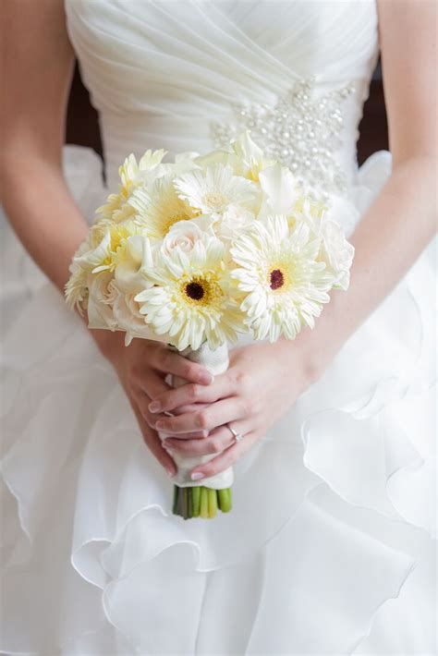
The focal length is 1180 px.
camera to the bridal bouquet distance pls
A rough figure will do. 866 millimeters
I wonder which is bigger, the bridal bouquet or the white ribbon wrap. the bridal bouquet
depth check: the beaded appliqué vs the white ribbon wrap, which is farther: the beaded appliqué
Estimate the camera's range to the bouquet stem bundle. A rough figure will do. 1046 millimeters
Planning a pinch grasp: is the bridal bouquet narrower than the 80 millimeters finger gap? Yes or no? no
